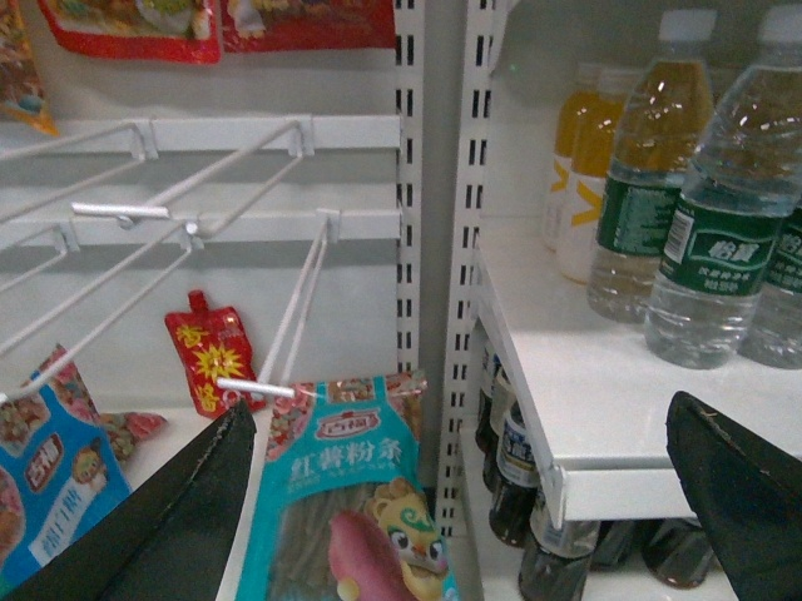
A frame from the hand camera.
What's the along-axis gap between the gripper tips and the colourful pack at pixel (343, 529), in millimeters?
Around 222 millimeters forward.
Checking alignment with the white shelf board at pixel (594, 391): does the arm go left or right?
Confirmed: right.
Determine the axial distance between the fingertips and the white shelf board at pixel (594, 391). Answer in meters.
Estimated 0.190 meters.
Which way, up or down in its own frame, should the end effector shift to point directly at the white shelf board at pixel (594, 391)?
It's down.
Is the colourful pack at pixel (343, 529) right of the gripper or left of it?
left
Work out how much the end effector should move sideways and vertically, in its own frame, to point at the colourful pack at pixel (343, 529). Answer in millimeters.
Move the gripper 74 millimeters left and 336 millimeters down.
